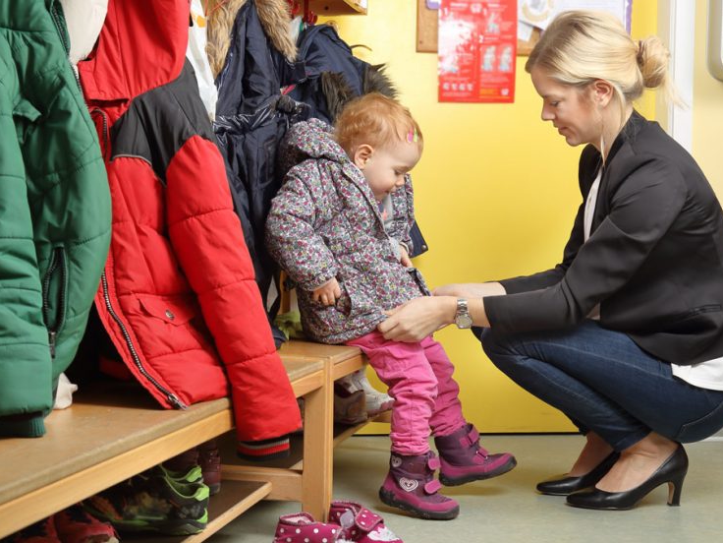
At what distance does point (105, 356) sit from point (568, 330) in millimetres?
1159

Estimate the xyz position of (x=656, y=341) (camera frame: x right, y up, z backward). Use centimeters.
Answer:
(70, -17, -225)

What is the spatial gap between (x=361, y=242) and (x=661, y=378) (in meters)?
0.77

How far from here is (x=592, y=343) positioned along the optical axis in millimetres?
2277

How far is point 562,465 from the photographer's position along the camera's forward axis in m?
2.79

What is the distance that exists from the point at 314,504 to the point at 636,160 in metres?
1.07

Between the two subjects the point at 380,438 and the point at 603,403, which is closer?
the point at 603,403

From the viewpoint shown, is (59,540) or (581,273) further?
(581,273)

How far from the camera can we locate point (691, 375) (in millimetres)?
2238

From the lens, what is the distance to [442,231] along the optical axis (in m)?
3.21

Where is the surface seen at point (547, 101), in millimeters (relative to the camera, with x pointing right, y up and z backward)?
(450, 410, -2300)

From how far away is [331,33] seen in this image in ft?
9.20

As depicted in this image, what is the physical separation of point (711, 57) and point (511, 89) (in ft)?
2.20

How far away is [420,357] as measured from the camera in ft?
7.51

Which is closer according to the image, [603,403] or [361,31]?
[603,403]

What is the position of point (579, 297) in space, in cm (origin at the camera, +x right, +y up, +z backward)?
(50, -6, -219)

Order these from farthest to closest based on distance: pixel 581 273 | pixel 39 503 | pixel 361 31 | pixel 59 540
pixel 361 31
pixel 581 273
pixel 59 540
pixel 39 503

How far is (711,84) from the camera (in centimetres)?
322

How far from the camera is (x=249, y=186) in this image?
2.29m

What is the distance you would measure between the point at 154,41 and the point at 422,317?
0.93 meters

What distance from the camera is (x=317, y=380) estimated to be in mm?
1995

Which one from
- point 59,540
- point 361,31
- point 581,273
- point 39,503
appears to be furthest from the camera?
point 361,31

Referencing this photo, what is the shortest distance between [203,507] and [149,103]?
2.26 ft
